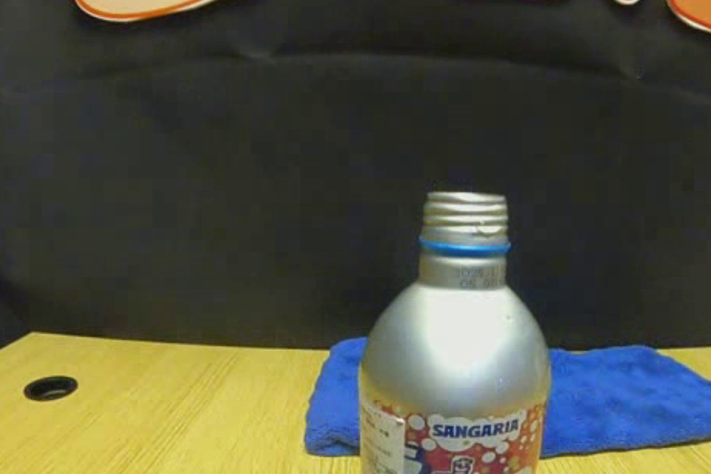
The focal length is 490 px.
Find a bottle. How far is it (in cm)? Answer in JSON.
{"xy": [454, 356], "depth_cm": 13.5}
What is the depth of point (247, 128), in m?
0.394
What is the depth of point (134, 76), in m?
0.362
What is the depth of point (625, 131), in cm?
41.0
